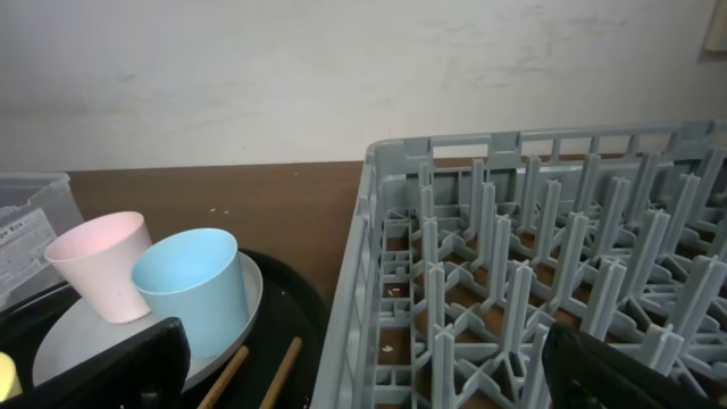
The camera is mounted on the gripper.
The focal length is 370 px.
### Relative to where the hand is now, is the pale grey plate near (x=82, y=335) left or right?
Left

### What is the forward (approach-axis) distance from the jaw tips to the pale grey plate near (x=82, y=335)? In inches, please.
7.0 in

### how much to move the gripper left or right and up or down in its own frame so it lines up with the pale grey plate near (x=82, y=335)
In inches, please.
10.0 in to the left, 6.9 in down

